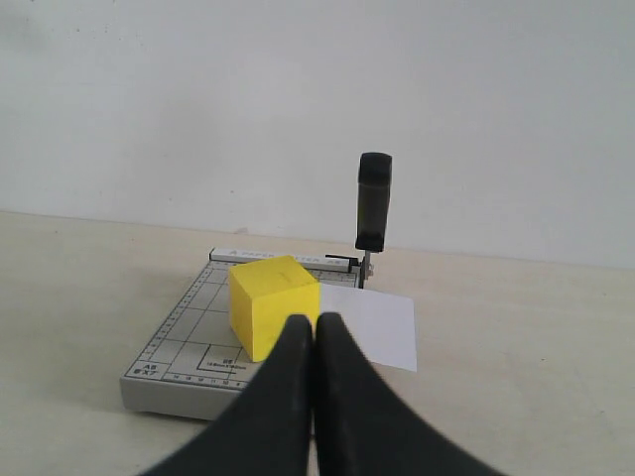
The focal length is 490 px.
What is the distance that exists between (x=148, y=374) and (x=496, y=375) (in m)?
0.308

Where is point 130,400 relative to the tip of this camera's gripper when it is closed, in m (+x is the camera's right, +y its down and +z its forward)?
(-0.148, 0.114, 0.275)

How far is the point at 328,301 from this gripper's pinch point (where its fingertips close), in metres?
0.380

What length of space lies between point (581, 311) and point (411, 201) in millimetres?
243

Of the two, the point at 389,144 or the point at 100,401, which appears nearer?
the point at 100,401

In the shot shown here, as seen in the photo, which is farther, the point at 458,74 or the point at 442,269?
the point at 442,269

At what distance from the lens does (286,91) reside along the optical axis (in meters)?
0.648

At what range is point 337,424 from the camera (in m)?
0.073

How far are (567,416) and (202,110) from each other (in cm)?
55.1

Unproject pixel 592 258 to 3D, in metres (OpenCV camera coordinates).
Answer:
(0.371, 0.055, 0.663)

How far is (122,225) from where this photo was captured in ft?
2.492

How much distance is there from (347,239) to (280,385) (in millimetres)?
634

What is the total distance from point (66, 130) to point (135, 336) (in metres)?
0.384

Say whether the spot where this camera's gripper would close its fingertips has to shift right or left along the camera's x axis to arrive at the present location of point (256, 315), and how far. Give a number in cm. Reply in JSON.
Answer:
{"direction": "left", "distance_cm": 4.7}

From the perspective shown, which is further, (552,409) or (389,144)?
(389,144)

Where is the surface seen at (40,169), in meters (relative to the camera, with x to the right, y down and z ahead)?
(-0.424, -0.075, 0.758)

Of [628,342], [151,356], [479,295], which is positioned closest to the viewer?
[151,356]

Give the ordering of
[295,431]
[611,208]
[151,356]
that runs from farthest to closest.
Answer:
[611,208]
[151,356]
[295,431]

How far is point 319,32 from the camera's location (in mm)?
612

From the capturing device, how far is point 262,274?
42.3 centimetres

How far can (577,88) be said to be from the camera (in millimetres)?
587

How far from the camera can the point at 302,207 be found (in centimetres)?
70.9

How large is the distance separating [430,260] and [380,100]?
22.7cm

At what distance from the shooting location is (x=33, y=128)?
73.3 centimetres

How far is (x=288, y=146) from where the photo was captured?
2.218 ft

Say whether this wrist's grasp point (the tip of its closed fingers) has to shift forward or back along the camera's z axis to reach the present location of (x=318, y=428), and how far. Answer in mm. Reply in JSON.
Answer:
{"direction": "back", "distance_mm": 19}

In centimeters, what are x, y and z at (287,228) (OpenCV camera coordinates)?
(-4.3, 1.6, 72.5)
